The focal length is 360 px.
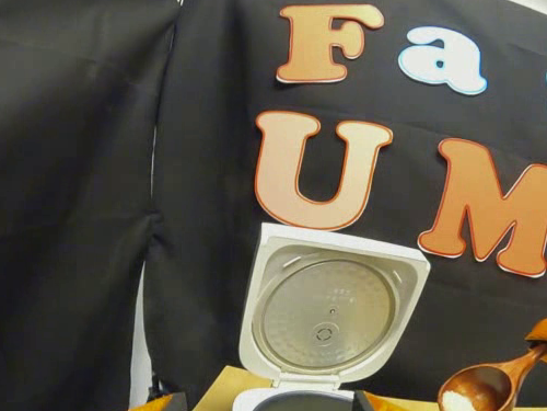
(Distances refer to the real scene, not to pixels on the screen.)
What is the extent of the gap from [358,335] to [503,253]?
49.1cm

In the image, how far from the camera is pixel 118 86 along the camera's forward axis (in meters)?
0.718

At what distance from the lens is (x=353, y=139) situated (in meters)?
0.795

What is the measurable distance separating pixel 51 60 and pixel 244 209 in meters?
0.612

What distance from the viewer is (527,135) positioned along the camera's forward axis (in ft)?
2.265

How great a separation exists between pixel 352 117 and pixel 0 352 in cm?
93.0

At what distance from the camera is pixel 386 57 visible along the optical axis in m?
0.792

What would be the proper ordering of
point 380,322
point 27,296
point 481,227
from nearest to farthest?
point 380,322, point 27,296, point 481,227

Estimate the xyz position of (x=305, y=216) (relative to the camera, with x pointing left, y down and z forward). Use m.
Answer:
(-0.076, 0.028, 0.818)

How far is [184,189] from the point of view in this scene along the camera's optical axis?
2.990 ft

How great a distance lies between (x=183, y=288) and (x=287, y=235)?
0.631 m

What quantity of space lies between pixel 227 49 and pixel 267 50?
4.99 inches

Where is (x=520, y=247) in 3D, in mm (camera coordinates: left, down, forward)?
(-582, 85, 674)

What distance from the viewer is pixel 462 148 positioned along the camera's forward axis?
28.46 inches

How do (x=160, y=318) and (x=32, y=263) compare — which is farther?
(x=160, y=318)

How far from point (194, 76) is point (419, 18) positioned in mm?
649

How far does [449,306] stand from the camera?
0.713 m

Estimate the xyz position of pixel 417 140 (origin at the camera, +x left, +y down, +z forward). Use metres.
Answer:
(-0.331, -0.180, 0.759)

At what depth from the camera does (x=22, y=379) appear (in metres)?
0.466

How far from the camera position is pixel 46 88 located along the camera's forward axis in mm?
510

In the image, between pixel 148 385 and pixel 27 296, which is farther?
pixel 148 385

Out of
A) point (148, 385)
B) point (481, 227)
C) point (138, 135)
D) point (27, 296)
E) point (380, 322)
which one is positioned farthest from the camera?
point (148, 385)

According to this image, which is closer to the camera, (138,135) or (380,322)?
(380,322)
